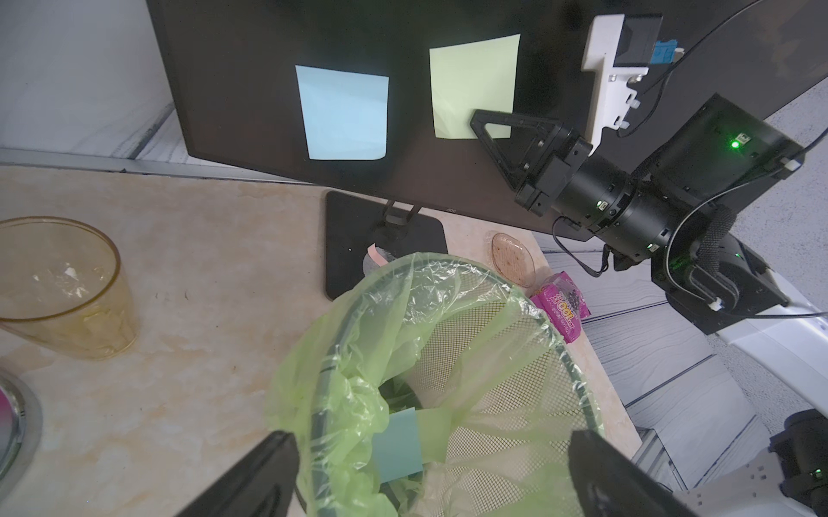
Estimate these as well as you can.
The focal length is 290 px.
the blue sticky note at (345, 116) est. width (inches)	3.0
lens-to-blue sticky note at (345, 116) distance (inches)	10.6
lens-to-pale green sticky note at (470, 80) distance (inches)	9.8
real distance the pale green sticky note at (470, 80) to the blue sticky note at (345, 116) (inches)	4.6
